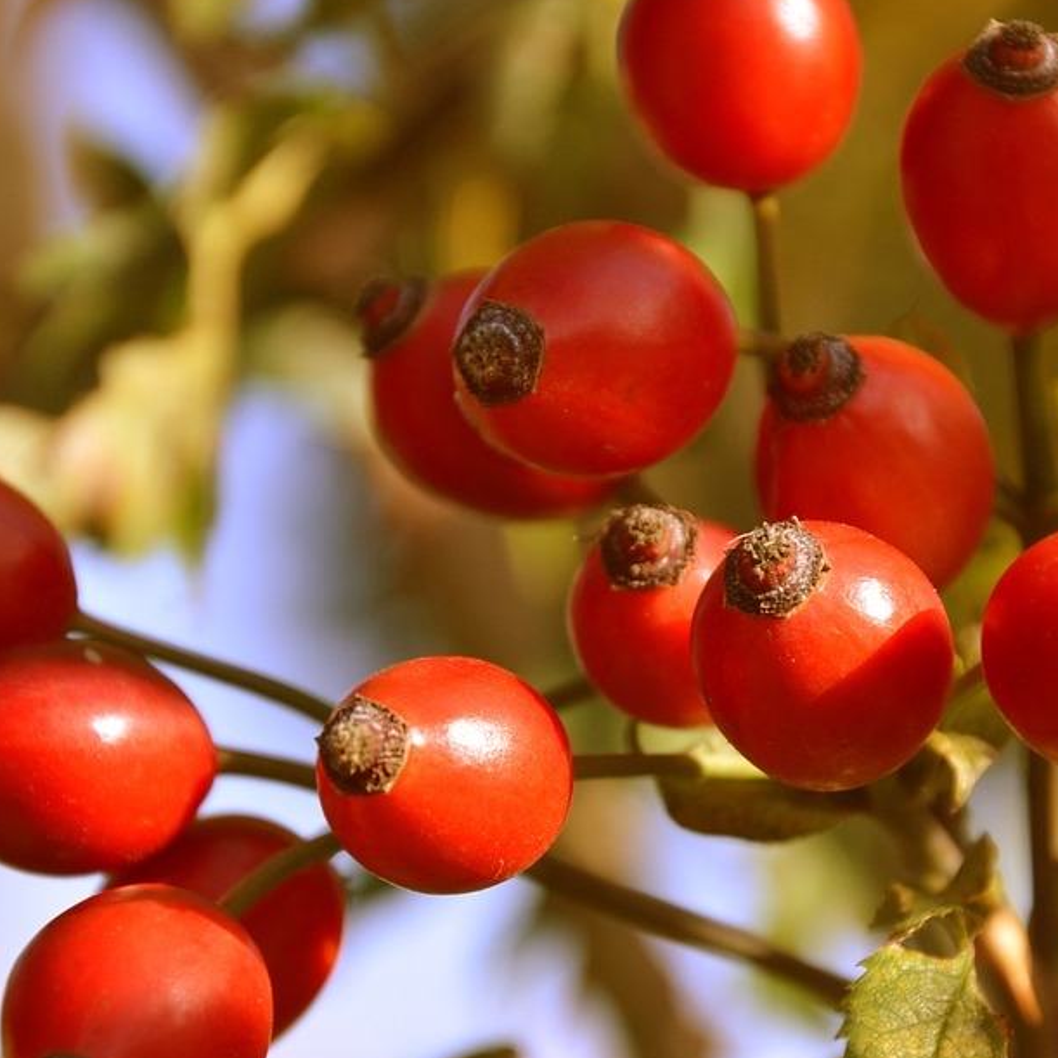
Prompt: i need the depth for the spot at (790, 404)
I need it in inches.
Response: That's 5.1 in.

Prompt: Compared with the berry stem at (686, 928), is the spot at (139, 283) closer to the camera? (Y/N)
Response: N

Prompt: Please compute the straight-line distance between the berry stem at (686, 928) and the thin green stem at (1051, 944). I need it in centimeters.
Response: It comes to 1.9 cm.

